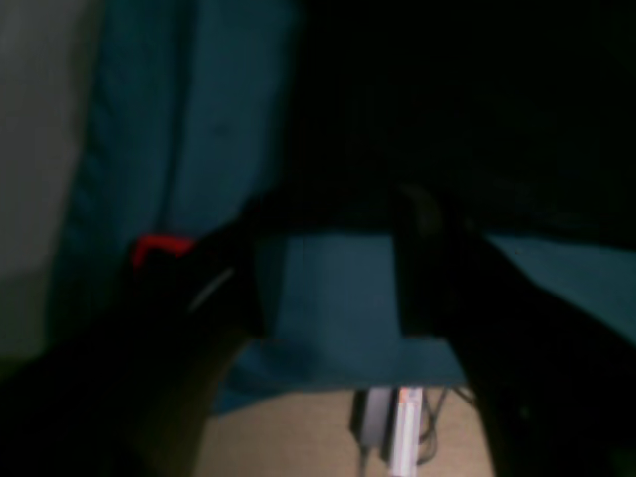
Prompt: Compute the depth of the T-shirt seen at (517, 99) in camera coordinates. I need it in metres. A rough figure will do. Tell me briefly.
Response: The T-shirt seen at (517, 99) appears at a camera distance of 0.17 metres.

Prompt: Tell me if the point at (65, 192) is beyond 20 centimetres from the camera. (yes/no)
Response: No.

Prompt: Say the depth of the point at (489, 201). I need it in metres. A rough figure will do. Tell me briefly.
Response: Measured from the camera, the point at (489, 201) is 0.16 metres away.

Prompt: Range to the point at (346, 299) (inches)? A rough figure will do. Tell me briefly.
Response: The z-distance from the camera to the point at (346, 299) is 6 inches.

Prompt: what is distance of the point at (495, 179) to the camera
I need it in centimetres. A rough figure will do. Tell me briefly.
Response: In camera coordinates, the point at (495, 179) has a depth of 16 centimetres.

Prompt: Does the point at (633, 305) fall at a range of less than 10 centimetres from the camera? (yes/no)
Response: No.

